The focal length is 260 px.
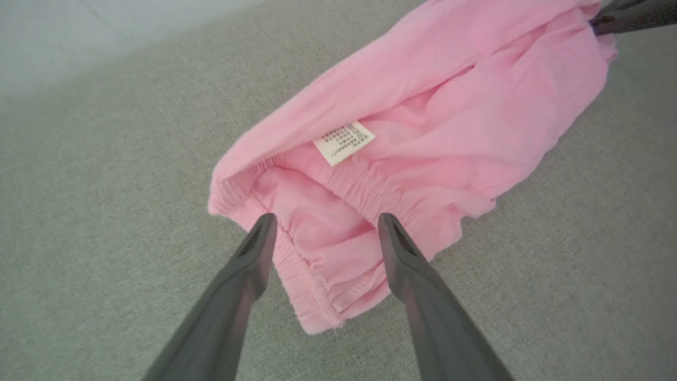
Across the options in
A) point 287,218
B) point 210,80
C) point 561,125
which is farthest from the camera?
point 210,80

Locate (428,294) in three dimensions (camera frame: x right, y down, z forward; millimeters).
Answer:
(24, 30, 69)

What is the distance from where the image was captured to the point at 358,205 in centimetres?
14.9

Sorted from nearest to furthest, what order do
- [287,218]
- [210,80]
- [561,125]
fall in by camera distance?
[287,218]
[561,125]
[210,80]

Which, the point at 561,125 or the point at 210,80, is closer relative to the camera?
the point at 561,125

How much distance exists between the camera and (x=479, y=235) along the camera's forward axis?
16.5 cm

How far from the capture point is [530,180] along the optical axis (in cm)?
17.6

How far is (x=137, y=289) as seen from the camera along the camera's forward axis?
0.528 feet

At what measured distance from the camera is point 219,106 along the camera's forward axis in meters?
0.209

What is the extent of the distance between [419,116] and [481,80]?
52mm

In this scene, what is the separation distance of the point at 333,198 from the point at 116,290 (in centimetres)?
15.2

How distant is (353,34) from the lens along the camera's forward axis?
0.761 ft

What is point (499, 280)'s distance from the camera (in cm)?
15.6

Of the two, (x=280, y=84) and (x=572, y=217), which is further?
(x=280, y=84)

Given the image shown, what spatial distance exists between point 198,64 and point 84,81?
0.109m

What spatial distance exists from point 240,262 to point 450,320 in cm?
5.9

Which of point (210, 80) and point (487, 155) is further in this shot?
point (210, 80)

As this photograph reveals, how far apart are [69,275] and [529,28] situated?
1.220ft

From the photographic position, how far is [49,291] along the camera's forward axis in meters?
0.162

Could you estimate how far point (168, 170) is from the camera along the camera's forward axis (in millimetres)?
190

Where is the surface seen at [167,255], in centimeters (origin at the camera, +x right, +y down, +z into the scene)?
(-11.0, 4.8, 16.8)

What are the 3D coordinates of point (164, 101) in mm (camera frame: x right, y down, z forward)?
(-144, -68, 214)

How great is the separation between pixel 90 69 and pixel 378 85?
27.2 centimetres
